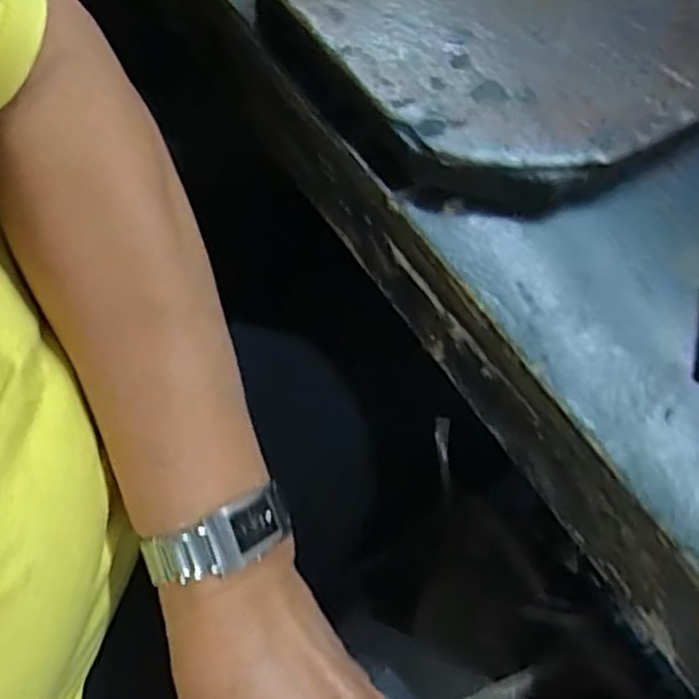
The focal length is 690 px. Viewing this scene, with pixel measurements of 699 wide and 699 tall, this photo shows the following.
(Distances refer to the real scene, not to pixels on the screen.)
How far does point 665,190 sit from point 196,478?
223 millimetres

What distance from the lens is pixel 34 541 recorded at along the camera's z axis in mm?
236

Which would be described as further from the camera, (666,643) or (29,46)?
(666,643)

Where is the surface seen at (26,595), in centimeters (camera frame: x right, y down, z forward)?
(-11.0, 8.3, 23.5)

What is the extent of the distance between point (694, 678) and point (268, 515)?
0.181 meters

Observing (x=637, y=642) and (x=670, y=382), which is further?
(x=637, y=642)

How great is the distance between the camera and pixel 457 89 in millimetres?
295

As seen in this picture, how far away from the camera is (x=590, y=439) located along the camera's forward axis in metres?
0.260

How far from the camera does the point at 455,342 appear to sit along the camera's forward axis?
1.036ft

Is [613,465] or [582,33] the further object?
[582,33]

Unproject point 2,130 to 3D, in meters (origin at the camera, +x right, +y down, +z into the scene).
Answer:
(-0.122, -0.078, 0.231)

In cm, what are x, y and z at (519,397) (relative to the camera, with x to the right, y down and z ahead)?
(6.8, 1.8, 29.0)

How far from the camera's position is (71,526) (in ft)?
0.811

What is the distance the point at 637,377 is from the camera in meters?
0.269

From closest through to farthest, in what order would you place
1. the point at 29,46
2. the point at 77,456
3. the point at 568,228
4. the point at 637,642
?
1. the point at 29,46
2. the point at 77,456
3. the point at 568,228
4. the point at 637,642

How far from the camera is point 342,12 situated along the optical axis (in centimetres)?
31.2

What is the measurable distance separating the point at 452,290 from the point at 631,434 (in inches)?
3.35

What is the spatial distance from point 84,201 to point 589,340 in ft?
0.643

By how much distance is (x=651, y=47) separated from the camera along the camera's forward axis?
0.302 meters

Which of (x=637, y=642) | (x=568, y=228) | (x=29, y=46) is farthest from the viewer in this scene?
(x=637, y=642)

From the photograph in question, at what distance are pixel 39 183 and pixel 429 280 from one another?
163 millimetres

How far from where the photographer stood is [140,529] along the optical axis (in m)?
0.261

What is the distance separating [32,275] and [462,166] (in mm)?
176
